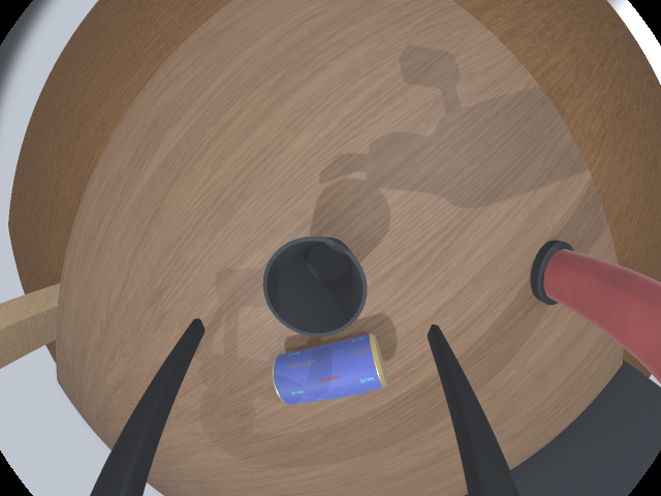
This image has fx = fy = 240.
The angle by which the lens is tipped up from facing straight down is 10°.
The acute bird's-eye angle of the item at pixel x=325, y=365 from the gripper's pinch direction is 19°.
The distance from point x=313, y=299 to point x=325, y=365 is 0.07 m.
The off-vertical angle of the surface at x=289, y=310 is 7°.
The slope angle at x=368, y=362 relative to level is 37°.
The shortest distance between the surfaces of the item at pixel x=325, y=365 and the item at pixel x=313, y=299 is 0.06 m.
